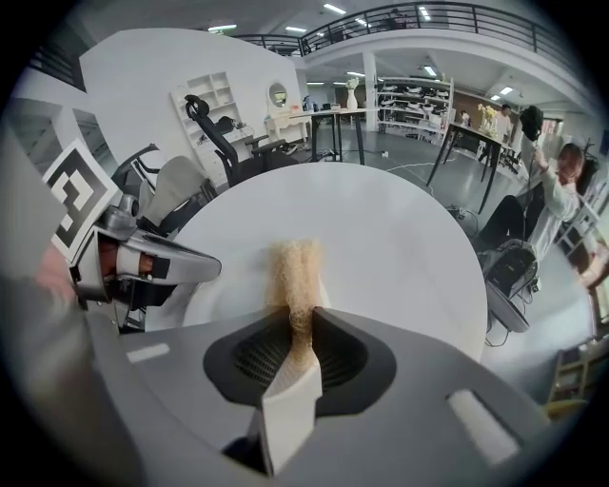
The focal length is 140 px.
1. What's the 3D distance pixel x=306, y=275 to the plate located at x=228, y=284 (millimetres)?
roughly 111 mm
2. Is the plate located at x=228, y=284 nearer to the point the photo was taken from than the fibres located at x=297, y=270? Write 1 for yes and 0 for no.
0
3. What's the distance from my viewpoint to pixel x=409, y=327 (millimetres)?
roughly 92 mm
4. Could you check which is nearer to the camera, pixel x=393, y=143 or pixel x=306, y=275?
pixel x=306, y=275
5. What's the depth of pixel x=211, y=311 in this frame (millimetres)?
roughly 131 mm
6. Tell me the distance from the camera to pixel x=350, y=276. Give it in millimetres.
roughly 137 mm
7. In terms of distance from the camera, does pixel x=183, y=168 exceed pixel x=419, y=160? Write 1 for yes and 0 for no.
0
